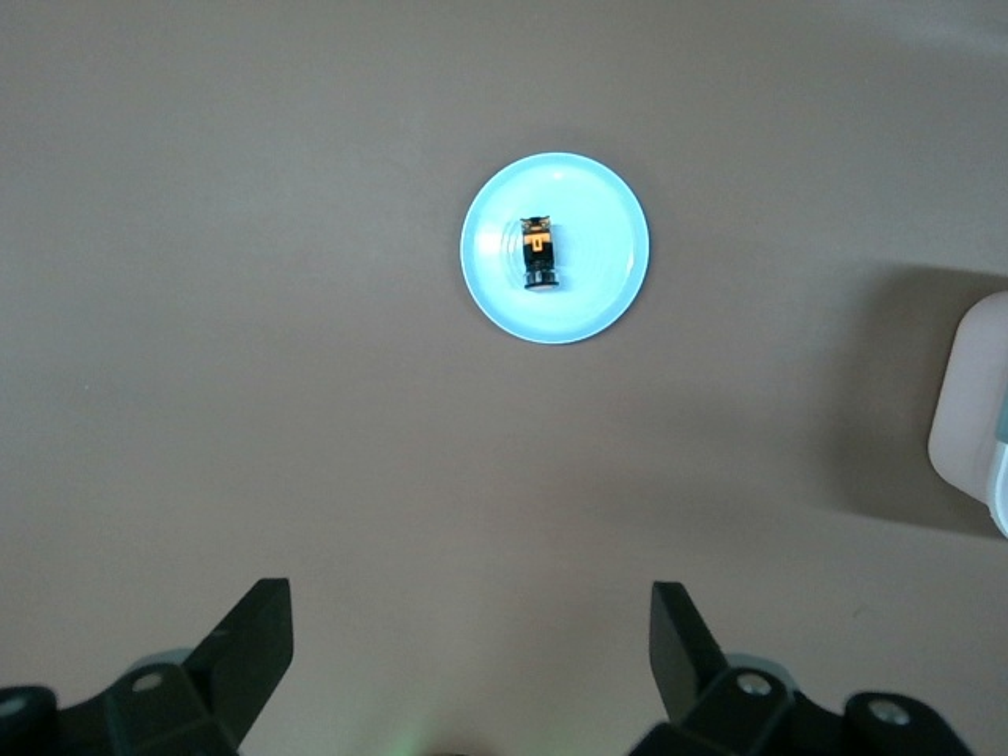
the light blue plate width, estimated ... 0.185 m
